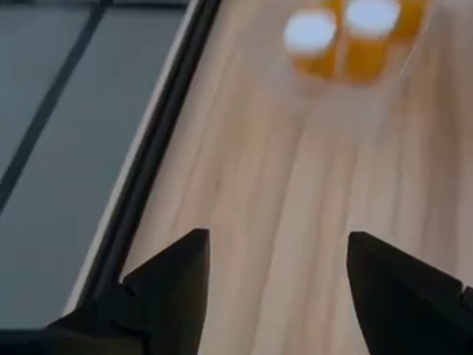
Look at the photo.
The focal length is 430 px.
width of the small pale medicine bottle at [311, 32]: 4.5 centimeters
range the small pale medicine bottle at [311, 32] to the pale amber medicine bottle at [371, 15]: 5.3 centimeters
